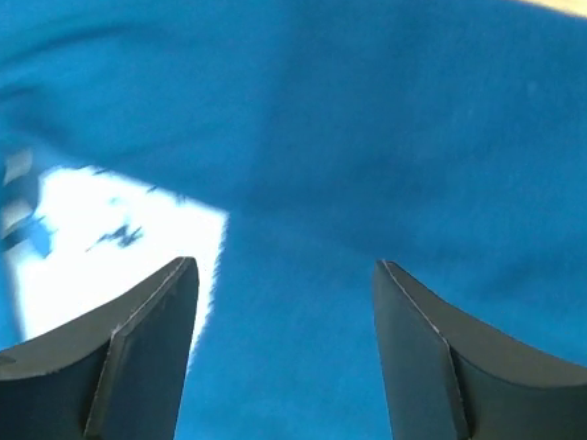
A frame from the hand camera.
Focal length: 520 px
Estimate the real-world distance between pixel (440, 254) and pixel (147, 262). 4.9 inches.
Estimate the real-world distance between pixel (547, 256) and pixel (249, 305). 4.7 inches.
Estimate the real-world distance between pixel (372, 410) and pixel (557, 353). 3.1 inches.
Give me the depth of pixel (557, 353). 7.8 inches.
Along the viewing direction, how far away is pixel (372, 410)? 8.8 inches.
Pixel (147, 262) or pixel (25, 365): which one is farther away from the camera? Pixel (147, 262).
